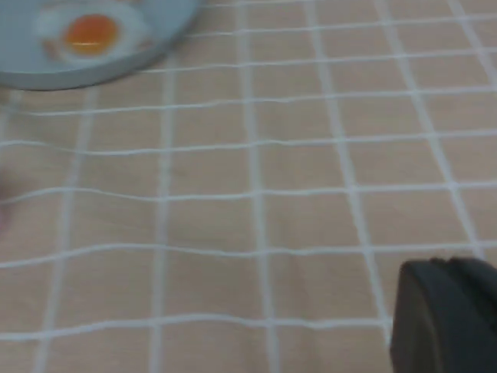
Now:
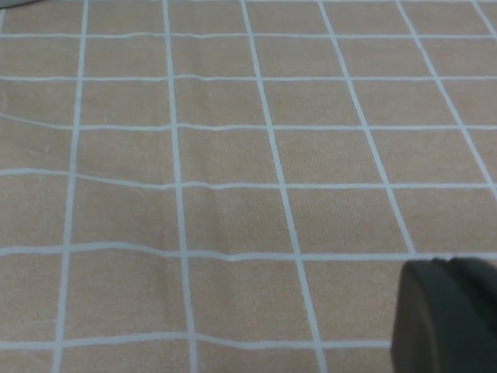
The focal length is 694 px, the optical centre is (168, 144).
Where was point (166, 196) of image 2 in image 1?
[250, 265]
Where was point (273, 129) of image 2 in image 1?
[356, 191]
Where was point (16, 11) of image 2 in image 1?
[106, 86]
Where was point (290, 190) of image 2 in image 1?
[374, 253]
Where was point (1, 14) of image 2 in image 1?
[92, 90]
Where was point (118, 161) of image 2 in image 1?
[203, 231]
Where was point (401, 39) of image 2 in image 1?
[485, 91]
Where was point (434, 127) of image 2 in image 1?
out of view
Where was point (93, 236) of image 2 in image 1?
[182, 308]
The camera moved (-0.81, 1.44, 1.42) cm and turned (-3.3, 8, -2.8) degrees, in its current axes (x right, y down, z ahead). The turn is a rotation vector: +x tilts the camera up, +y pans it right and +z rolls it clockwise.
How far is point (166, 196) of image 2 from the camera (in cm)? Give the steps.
Same point in image 1: (250, 265)
Lens distortion: small
Corrected for the turn = (250, 265) rotated by (3.3, -8, 2.8) degrees = (148, 225)
Disparity in y = 225 - 196 = 29 px
Pixels from centre = 225 - 144 = 81 px
Depth = (focal length * move down - pixels from centre * move ahead) / disparity = (694 * 1.44 - 81 * 1.42) / 29 = (999.36 - 115.02) / 29 = 884.34 / 29 = 30.5 cm
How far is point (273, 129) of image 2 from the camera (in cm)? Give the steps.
Same point in image 1: (356, 191)
Lens distortion: small
Corrected for the turn = (356, 191) rotated by (3.3, -8, 2.8) degrees = (253, 157)
Disparity in y = 157 - 129 = 28 px
Pixels from centre = 157 - 144 = 13 px
Depth = (focal length * move down - pixels from centre * move ahead) / disparity = (694 * 1.44 - 13 * 1.42) / 28 = (999.36 - 18.46) / 28 = 980.9 / 28 = 35.0 cm
